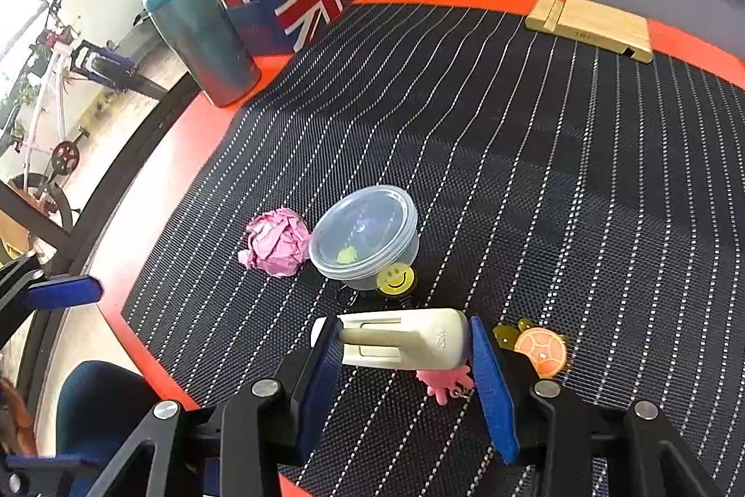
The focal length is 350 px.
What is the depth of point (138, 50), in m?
1.77
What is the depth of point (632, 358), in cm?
14.2
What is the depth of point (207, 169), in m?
0.27
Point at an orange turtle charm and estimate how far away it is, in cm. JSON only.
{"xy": [541, 344], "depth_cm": 14.7}
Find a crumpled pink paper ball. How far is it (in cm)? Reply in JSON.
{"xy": [278, 243], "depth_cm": 18.3}
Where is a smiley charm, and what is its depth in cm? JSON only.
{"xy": [395, 279], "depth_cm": 17.4}
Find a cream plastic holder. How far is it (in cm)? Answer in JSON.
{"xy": [404, 341], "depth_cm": 12.1}
